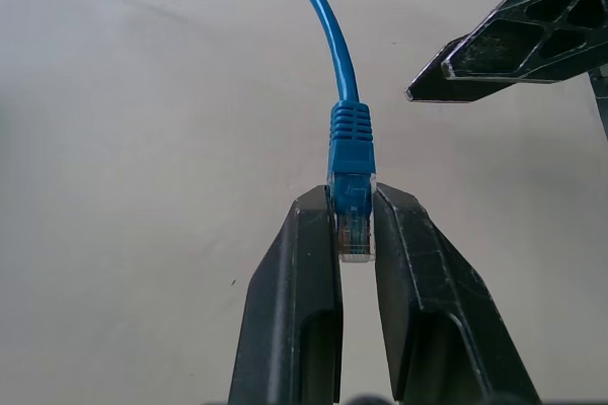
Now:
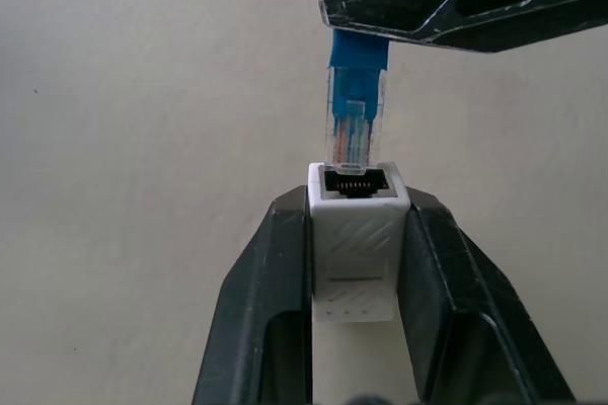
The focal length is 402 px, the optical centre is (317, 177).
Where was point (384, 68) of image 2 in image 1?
moved
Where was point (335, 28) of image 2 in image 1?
moved
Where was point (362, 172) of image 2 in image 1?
moved
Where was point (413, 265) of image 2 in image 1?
on the gripper
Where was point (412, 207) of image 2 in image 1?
on the gripper
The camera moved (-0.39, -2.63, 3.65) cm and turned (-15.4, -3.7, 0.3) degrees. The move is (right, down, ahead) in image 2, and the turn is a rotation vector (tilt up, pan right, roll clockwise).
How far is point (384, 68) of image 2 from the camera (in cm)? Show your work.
In image 1: it moved, so can't triangulate
Depth by eye ≈ 7.9 cm
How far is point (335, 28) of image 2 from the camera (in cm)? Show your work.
In image 1: it moved, so can't triangulate
Depth by eye ≈ 7.4 cm
